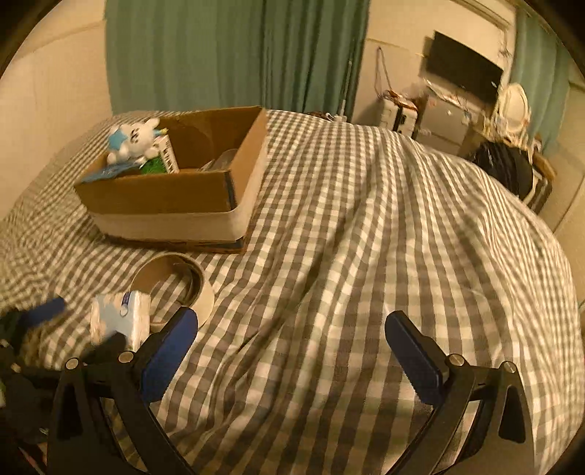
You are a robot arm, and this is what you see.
**Question:** Less than 0.41 m from the camera: is that where the point seen at (384, 237) is?
**Answer:** yes

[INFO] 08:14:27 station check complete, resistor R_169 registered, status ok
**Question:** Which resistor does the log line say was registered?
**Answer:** R_169

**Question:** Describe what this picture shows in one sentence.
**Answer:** Dark robotic grippers reach over a bed with a striped cover, where an open box of items sits near a roll of tape, with a screen and a fan in the background.

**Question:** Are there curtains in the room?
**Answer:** Yes, there are.

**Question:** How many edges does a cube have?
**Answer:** A cube has 12 edges.

